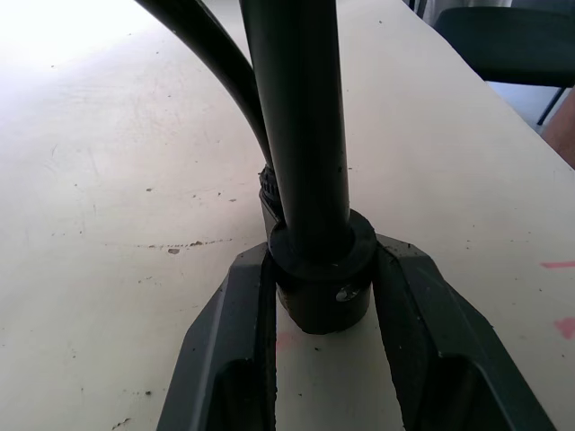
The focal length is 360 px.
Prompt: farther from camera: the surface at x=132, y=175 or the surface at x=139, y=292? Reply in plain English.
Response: the surface at x=132, y=175

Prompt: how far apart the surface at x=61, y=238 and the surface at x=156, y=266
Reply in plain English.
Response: Straight line: 4.3cm.

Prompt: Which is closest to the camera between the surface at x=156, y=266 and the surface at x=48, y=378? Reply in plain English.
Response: The surface at x=48, y=378, by the look of it.

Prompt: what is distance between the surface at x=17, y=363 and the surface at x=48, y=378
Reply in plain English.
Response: Roughly 1.2cm in a straight line.

